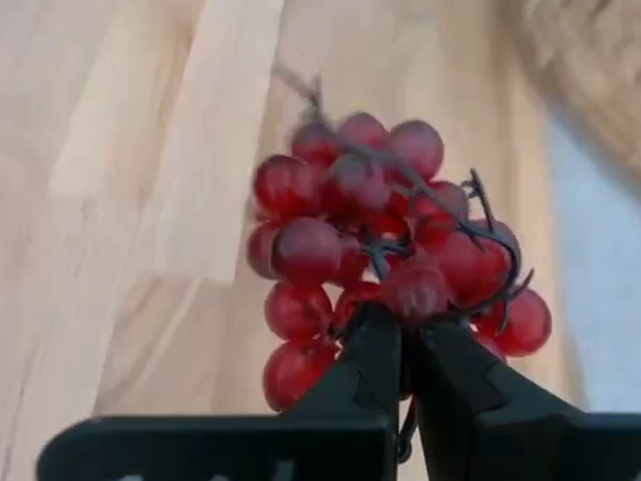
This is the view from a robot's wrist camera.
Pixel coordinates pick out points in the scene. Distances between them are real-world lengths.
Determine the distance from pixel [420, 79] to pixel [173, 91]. Roughly 137 mm in a straight line.
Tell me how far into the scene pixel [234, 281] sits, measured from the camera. Looks like 212 mm.
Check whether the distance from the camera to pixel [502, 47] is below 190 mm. No
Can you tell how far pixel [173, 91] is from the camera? Approximately 248 mm.
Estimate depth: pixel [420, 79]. That's 259 mm.
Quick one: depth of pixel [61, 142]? 234 mm from the camera.
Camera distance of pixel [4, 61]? Its depth is about 250 mm.
